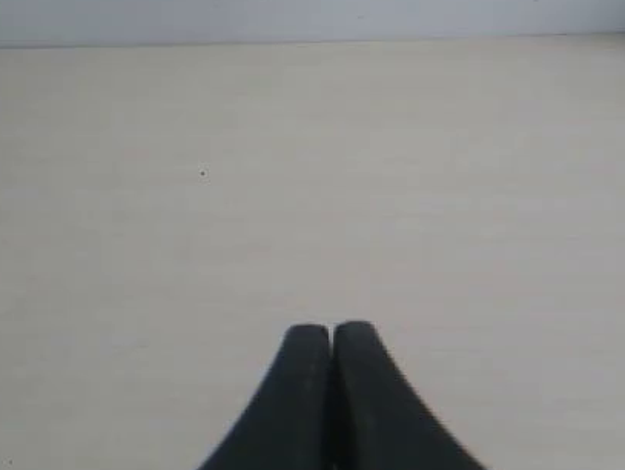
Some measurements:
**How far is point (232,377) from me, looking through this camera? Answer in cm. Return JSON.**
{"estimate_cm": 35.7}

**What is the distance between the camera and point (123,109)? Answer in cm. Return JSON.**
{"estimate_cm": 56.4}

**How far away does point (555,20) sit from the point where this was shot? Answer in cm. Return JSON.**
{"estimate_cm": 63.7}

